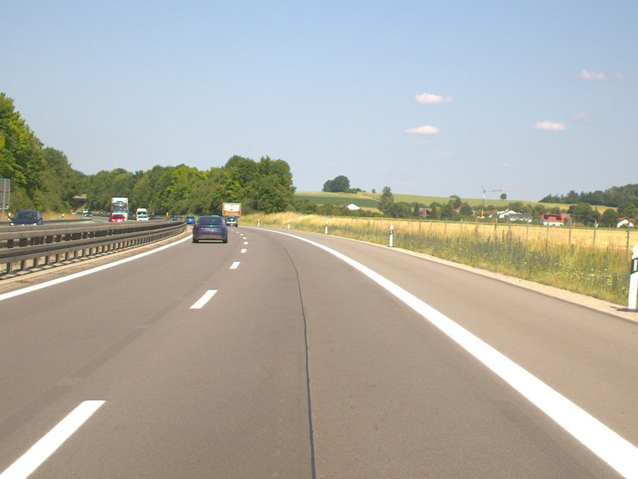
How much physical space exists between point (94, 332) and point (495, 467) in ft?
33.8

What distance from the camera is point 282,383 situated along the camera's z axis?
13367mm

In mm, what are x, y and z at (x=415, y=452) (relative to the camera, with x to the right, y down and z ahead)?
(621, 1356, 9721)

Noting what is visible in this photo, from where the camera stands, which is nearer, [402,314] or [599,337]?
[599,337]

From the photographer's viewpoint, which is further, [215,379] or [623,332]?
[623,332]

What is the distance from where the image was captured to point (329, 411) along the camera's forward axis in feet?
38.1

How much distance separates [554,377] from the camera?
14.0 m

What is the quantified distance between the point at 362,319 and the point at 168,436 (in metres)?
10.8

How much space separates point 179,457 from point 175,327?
10.3 meters

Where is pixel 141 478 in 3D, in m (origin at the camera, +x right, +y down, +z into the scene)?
(-1.03, 1.38, 8.80)

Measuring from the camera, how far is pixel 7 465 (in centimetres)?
911

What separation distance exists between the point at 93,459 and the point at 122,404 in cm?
258

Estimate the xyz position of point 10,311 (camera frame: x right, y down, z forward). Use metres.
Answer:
(-4.59, 1.06, 22.53)

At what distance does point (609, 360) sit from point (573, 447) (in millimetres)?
5977

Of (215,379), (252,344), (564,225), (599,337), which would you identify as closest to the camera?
(215,379)

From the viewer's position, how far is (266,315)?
72.0 ft

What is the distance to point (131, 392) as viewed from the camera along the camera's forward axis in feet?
41.6

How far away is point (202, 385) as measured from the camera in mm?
13299

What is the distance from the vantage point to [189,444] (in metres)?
9.92

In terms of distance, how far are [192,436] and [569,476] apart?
2677 mm

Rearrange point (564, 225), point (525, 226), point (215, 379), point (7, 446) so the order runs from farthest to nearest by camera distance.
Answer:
point (525, 226)
point (564, 225)
point (215, 379)
point (7, 446)

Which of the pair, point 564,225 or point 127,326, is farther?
point 564,225

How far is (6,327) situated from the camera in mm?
19204
